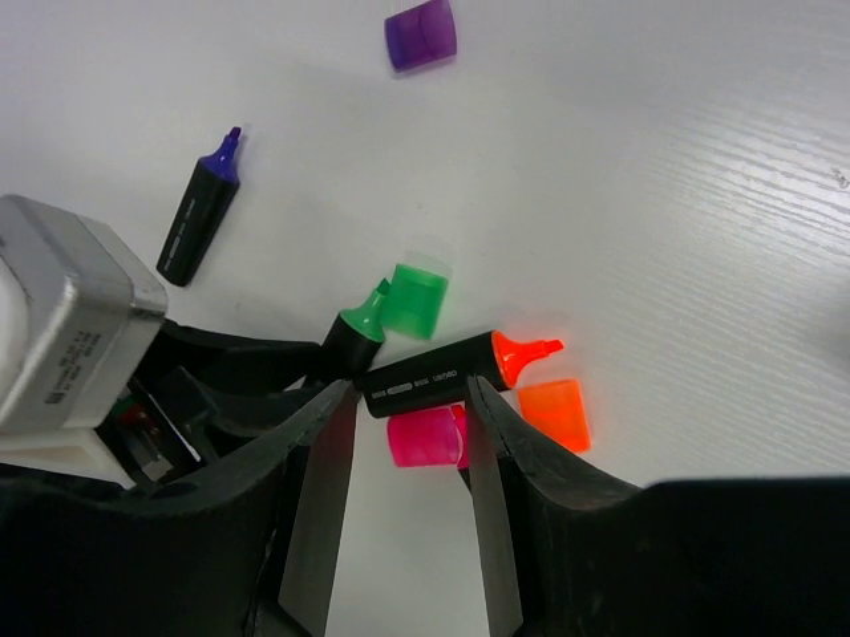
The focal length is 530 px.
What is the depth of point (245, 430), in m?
0.181
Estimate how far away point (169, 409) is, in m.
0.162
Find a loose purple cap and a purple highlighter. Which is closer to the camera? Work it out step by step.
Loose purple cap: pixel (421, 33), depth ≈ 23.7 cm
Purple highlighter: pixel (199, 226), depth ≈ 29.7 cm
Depths: 23.7 < 29.7
Closer: loose purple cap
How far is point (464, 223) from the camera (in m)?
0.246
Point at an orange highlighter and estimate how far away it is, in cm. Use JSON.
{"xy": [432, 382], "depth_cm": 24.1}
